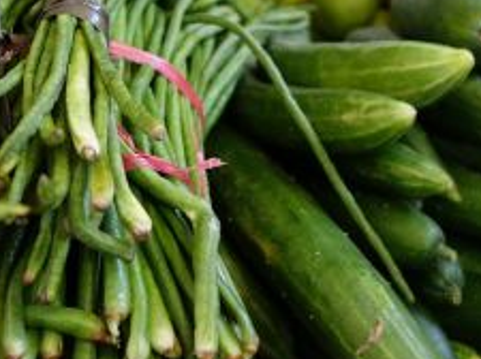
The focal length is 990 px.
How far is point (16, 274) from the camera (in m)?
0.499
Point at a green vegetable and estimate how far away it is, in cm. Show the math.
Pixel: (375, 67)
Edge pixels: (272, 58), (467, 73)
Apparent size = √((467 - 272)² + (73 - 58)²) = 196 px
Physical size ≈ 12.9 cm
Distance = focal length · physical size / apparent size = 990 · 12.9 / 196 = 65.2 cm
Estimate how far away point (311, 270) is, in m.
0.591
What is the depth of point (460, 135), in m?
0.718
